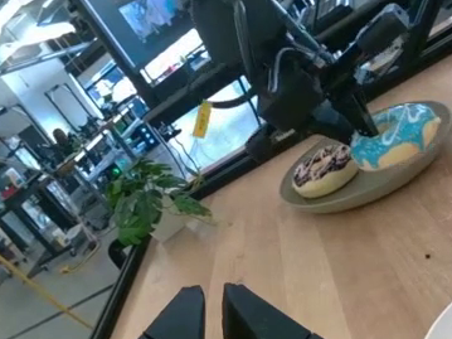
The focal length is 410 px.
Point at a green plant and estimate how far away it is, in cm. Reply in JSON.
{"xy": [146, 193], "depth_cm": 62.9}
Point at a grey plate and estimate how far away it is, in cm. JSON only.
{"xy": [373, 185], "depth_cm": 39.1}
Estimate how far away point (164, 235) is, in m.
0.651
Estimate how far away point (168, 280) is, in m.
0.548
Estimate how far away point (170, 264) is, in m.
0.583
